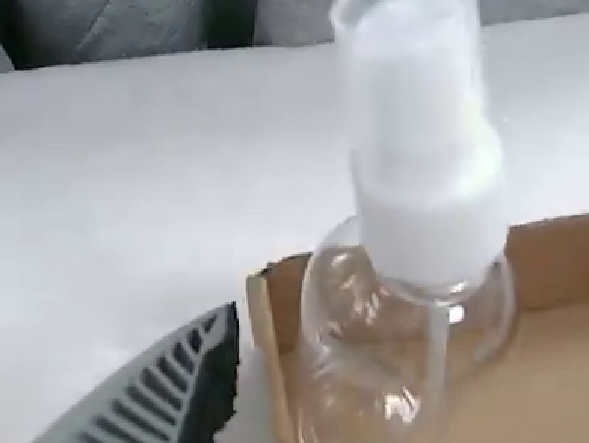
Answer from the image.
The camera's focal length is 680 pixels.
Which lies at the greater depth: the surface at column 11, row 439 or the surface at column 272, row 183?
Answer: the surface at column 272, row 183
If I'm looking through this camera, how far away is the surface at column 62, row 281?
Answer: 233 mm
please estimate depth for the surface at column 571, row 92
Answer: 275 mm
